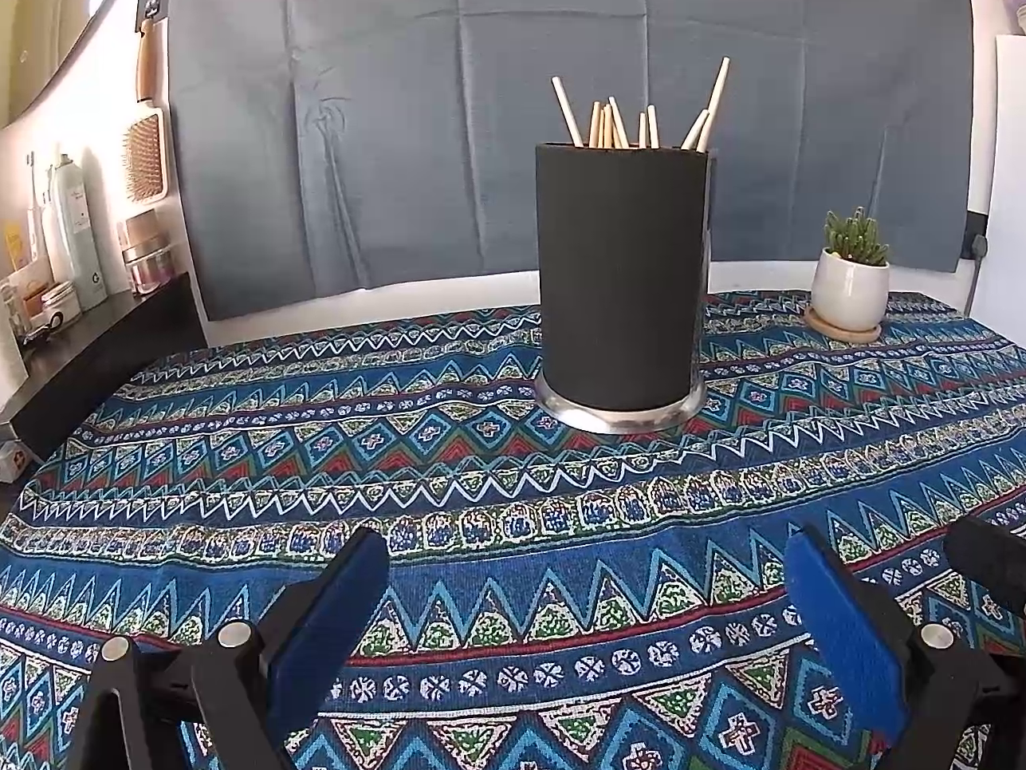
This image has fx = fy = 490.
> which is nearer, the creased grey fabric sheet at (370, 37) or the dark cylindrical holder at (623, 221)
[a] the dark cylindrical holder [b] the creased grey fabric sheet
[a]
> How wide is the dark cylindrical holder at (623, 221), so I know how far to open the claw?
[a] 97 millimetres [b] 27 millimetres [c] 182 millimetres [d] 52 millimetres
[a]
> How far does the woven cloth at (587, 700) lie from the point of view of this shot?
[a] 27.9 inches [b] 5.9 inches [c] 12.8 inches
[b]
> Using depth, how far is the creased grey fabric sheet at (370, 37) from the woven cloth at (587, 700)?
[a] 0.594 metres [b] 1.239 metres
[a]
